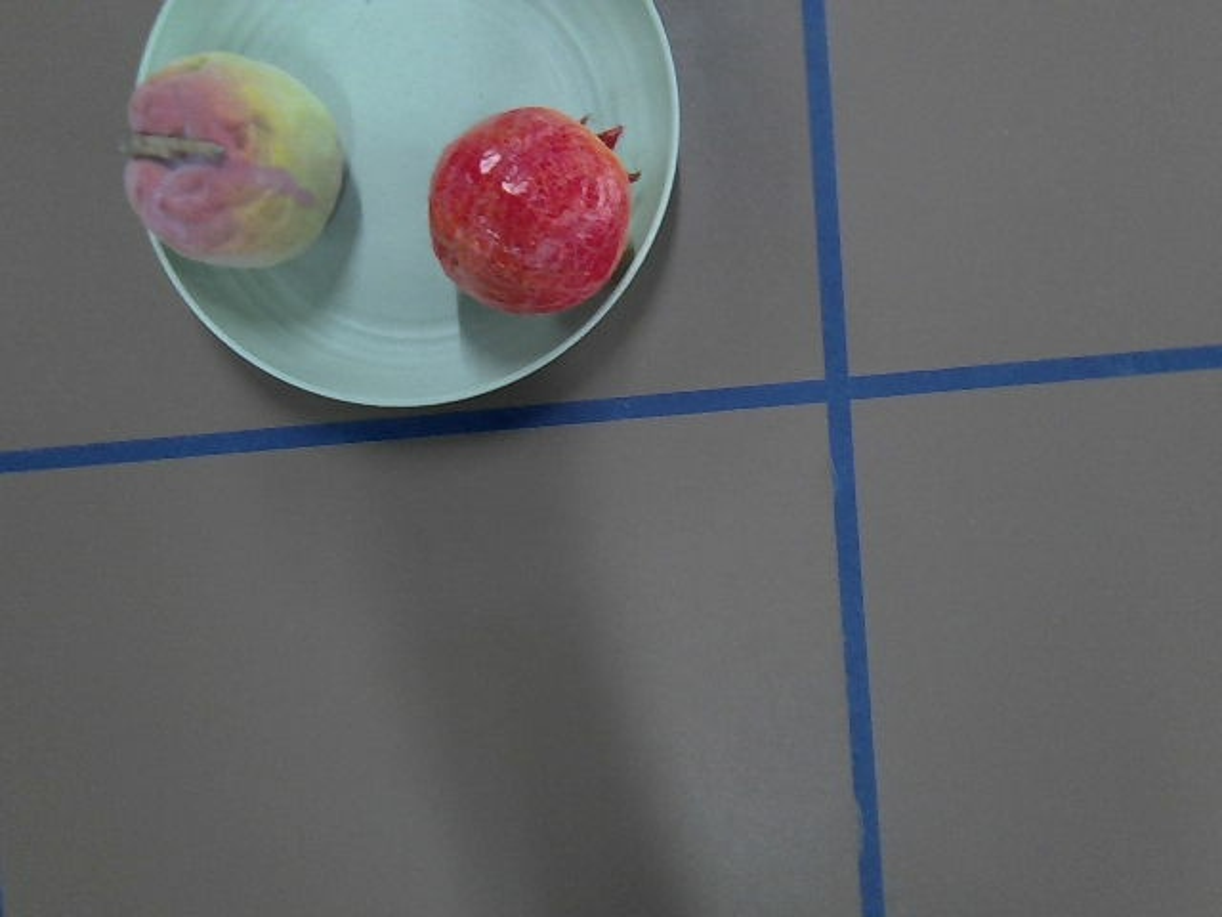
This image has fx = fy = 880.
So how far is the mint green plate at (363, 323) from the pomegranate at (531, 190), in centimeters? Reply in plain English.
Taking depth into account, the mint green plate at (363, 323) and the pomegranate at (531, 190) are 11.7 cm apart.
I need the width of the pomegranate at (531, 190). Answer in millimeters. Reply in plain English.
The estimated width of the pomegranate at (531, 190) is 74 mm.
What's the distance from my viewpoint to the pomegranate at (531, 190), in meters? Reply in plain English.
From the lens, the pomegranate at (531, 190) is about 0.312 m away.
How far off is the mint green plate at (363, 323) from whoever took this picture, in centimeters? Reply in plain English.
From where the picture was taken, the mint green plate at (363, 323) is about 38.9 cm away.
